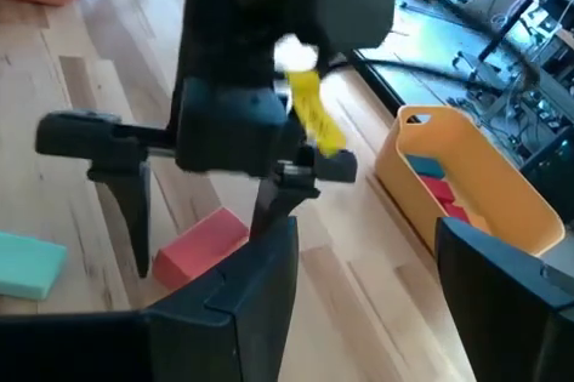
How far does the red block at <217, 235> sit from the gripper fingertips in m? Answer: About 0.193 m.
Determine if the blue block at <427, 164> is positioned left of the end effector. Answer: No.
remaining end effector advance to the blue block at <427, 164> in m? Answer: About 0.380 m.
